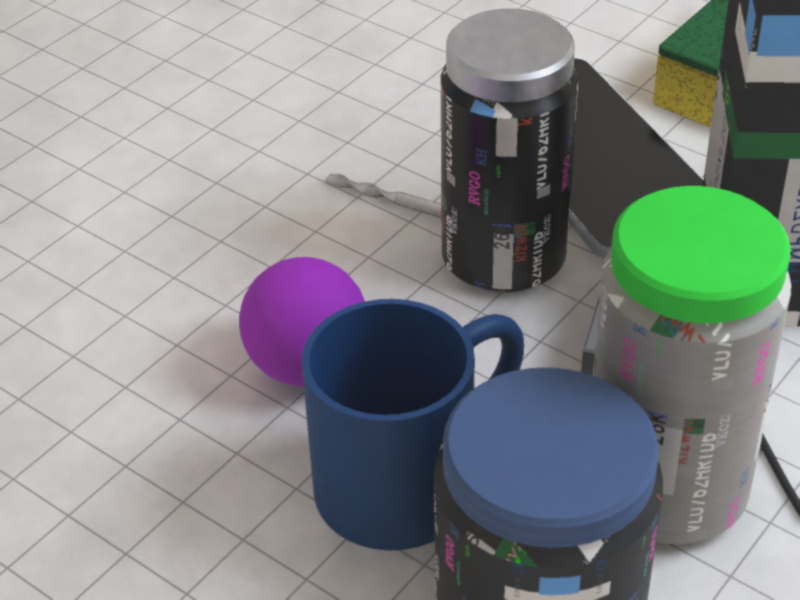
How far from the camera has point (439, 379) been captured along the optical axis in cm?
65.2

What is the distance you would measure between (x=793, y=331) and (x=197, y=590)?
305 millimetres

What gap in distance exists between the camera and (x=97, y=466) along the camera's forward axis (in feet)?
2.218

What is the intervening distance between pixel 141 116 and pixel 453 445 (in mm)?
388

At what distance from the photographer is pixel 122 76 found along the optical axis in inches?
35.37

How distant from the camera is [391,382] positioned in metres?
0.664

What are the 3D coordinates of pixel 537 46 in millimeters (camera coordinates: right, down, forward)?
(61, -112, 681)

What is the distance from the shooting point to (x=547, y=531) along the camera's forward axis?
0.529 metres

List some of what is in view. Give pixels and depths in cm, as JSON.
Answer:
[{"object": "mug", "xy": [389, 377], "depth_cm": 66.2}, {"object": "jar", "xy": [507, 148], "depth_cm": 68.7}]

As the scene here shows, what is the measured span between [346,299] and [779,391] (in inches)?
7.93

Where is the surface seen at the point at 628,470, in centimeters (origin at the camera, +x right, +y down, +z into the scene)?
(8.0, 6.0, 54.3)

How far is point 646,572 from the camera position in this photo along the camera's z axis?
1.880ft

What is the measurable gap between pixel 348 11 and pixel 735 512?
443 millimetres

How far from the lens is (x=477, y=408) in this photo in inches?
22.31

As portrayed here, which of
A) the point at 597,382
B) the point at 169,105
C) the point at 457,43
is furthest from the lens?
the point at 169,105

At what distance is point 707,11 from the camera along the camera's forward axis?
86.2 cm

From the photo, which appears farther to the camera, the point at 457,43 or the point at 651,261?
the point at 457,43

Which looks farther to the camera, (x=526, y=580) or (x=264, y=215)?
(x=264, y=215)
